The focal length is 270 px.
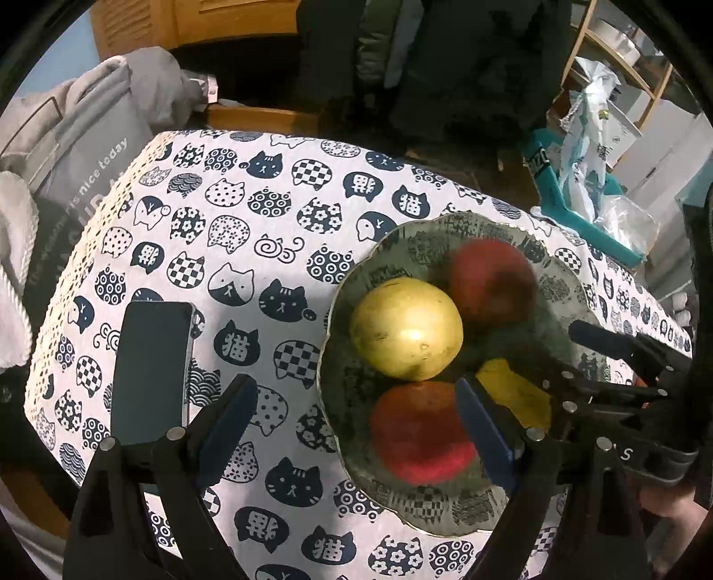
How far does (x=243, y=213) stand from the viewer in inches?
9.16

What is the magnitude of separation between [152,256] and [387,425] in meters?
0.245

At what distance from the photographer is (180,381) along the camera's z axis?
0.550ft

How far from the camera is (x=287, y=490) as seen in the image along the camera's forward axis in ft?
0.509

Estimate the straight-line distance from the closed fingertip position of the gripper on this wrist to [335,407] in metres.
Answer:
0.036

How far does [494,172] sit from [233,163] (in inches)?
22.17

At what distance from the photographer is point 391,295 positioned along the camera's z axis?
0.516 ft

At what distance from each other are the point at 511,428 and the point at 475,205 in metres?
0.246

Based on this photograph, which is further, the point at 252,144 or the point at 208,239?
the point at 252,144

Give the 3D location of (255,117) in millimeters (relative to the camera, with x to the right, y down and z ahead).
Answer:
(-245, -454, 532)

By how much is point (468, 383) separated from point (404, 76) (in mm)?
422

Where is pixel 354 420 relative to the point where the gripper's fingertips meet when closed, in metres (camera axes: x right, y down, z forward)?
(0.000, 0.037, 0.024)

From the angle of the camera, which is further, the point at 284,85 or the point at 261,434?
the point at 284,85

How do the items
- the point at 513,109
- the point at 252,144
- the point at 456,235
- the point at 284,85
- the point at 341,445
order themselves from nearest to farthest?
the point at 341,445
the point at 456,235
the point at 252,144
the point at 513,109
the point at 284,85

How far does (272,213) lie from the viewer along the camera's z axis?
23.4 cm

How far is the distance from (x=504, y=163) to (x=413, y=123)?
276mm

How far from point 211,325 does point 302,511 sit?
15.9cm

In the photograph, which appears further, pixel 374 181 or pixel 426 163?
pixel 426 163

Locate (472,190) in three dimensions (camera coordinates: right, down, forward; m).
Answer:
(0.128, -0.120, 0.260)

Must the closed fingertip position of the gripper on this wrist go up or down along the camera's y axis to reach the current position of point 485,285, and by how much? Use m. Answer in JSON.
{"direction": "up", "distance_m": 0.045}

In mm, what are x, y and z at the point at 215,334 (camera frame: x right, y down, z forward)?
(-111, 27, 197)

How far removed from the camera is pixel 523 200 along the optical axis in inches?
16.64

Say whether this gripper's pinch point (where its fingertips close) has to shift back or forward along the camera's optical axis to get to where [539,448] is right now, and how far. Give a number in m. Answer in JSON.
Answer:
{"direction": "back", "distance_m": 0.072}

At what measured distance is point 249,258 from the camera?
22.3 cm

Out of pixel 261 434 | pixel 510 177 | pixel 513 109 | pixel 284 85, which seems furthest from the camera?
pixel 284 85

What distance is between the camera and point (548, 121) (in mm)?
407

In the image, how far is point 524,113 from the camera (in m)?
0.335
